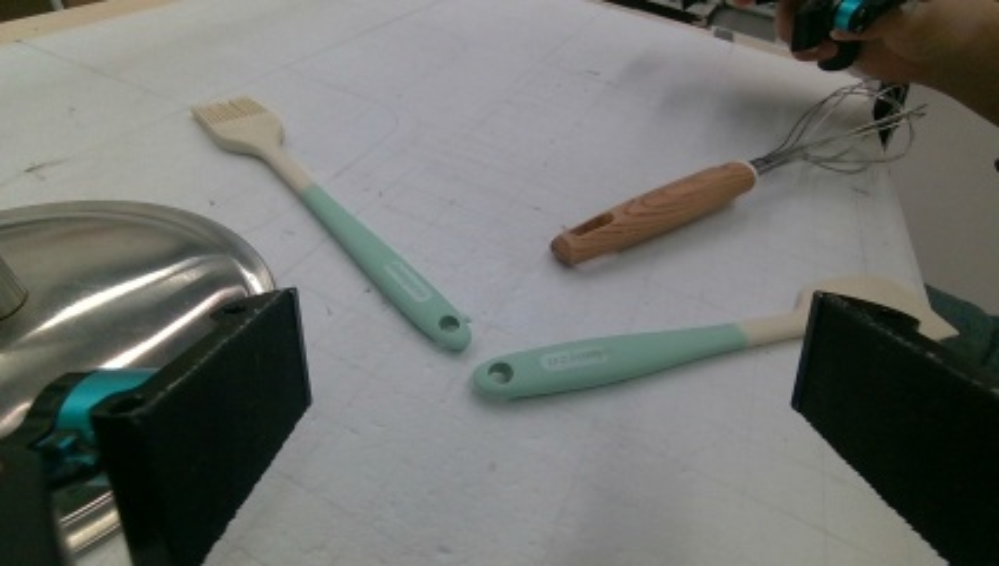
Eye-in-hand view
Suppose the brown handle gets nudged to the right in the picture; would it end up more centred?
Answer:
no
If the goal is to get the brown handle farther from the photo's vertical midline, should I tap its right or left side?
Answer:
left
